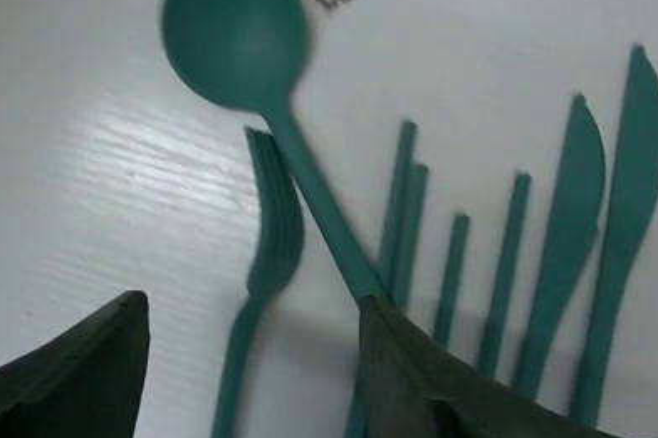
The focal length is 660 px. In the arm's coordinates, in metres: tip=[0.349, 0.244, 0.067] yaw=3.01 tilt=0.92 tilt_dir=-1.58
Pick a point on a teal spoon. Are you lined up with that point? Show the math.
Teal spoon: pixel (234, 19)
Going straight down, the gripper lands at: (284, 296)
Offset right in the picture ≈ -0.015 m
Offset up in the picture ≈ 0.083 m
Picture right, in the arm's axes = (cos(yaw), sin(yaw)) = (cos(3.01), sin(3.01)) = (-0.991, 0.131)
Picture up, in the arm's axes = (-sin(yaw), cos(yaw)) = (-0.131, -0.991)
Move = offset right × picture right + offset up × picture up = -0.015 × (-0.991, 0.131) + 0.083 × (-0.131, -0.991) = (0.004, -0.084) m
New position = tip + move = (0.349, 0.244) + (0.004, -0.084) = (0.353, 0.160) m
Length of the move = √(0.004² + (-0.084)²) = 0.084 m
Lined up (within 0.02 m)? 0.084 ≥ 0.02, so no
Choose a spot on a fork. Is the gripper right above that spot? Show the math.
Fork: pixel (279, 250)
Going straight down, the gripper lands at: (284, 296)
Offset right in the picture ≈ -0.001 m
Offset up in the picture ≈ 0.013 m
Picture right, in the arm's axes = (cos(yaw), sin(yaw)) = (cos(3.01), sin(3.01)) = (-0.991, 0.131)
Picture up, in the arm's axes = (-sin(yaw), cos(yaw)) = (-0.131, -0.991)
Move = offset right × picture right + offset up × picture up = -0.001 × (-0.991, 0.131) + 0.013 × (-0.131, -0.991) = (-0.001, -0.013) m
New position = tip + move = (0.349, 0.244) + (-0.001, -0.013) = (0.348, 0.231) m
Length of the move = √((-0.001)² + (-0.013)²) = 0.013 m
Lined up (within 0.02 m)? 0.013 < 0.02, so yes
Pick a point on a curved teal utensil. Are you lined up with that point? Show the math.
Curved teal utensil: pixel (581, 172)
Going straight down, the gripper lands at: (284, 296)
Offset right in the picture ≈ 0.086 m
Offset up in the picture ≈ 0.037 m
Picture right, in the arm's axes = (cos(yaw), sin(yaw)) = (cos(3.01), sin(3.01)) = (-0.991, 0.131)
Picture up, in the arm's axes = (-sin(yaw), cos(yaw)) = (-0.131, -0.991)
Move = offset right × picture right + offset up × picture up = 0.086 × (-0.991, 0.131) + 0.037 × (-0.131, -0.991) = (-0.090, -0.025) m
New position = tip + move = (0.349, 0.244) + (-0.090, -0.025) = (0.259, 0.219) m
Length of the move = √((-0.090)² + (-0.025)²) = 0.093 m
Lined up (within 0.02 m)? 0.093 ≥ 0.02, so no
